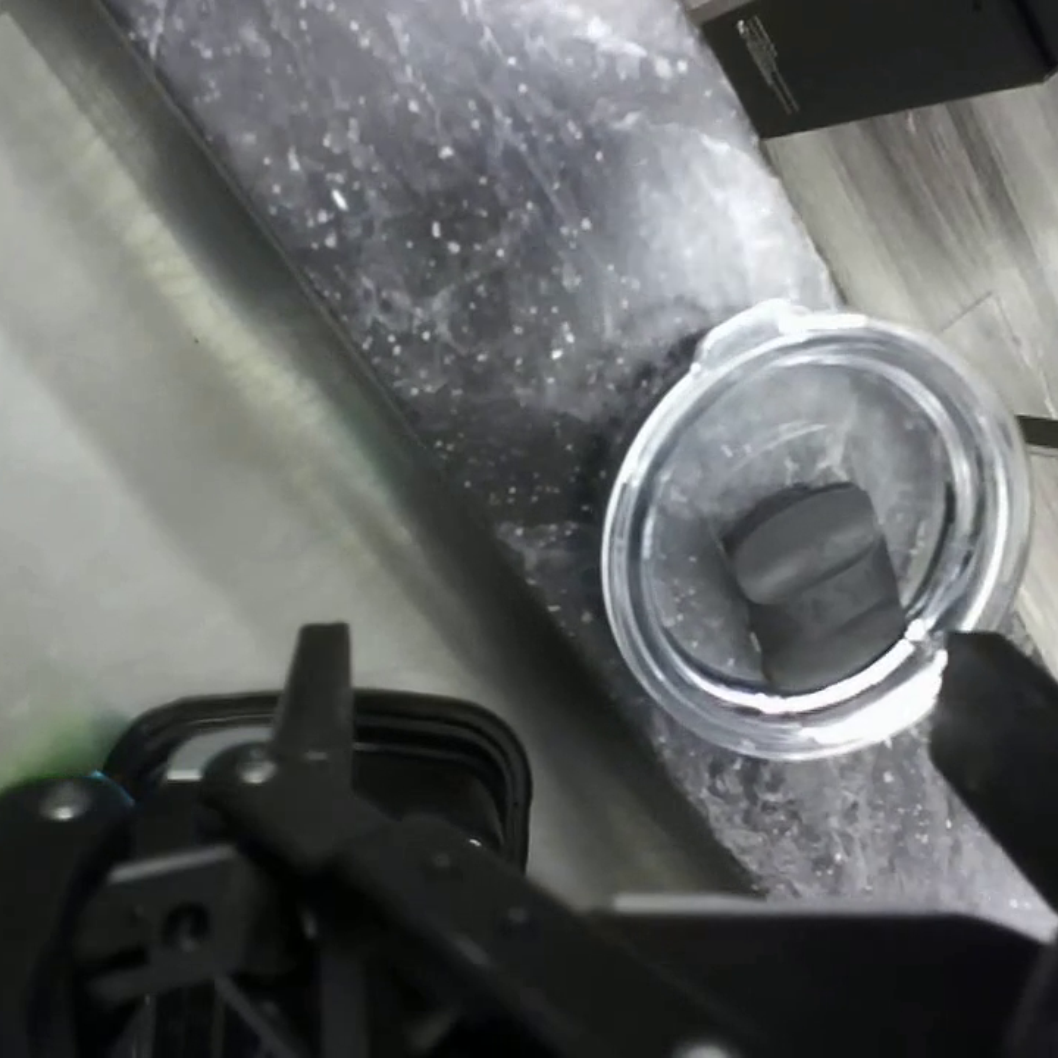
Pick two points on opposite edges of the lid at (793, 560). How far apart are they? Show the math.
Actual size ≈ 8.6 cm
Edge pixels: (682, 721), (942, 347)
Apparent size = √((942 - 682)² + (721 - 347)²) = 455 px
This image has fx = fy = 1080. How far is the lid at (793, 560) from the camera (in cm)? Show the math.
Distance = focal length × actual size / apparent size = 1080 × 8.6 / 455 = 20.4 cm
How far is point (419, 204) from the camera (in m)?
0.19
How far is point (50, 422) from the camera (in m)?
0.32
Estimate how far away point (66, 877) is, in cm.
9.6
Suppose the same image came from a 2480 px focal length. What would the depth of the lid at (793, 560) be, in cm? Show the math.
Distance = focal length × actual size / apparent size = 2480 × 8.6 / 455 = 46.9 cm
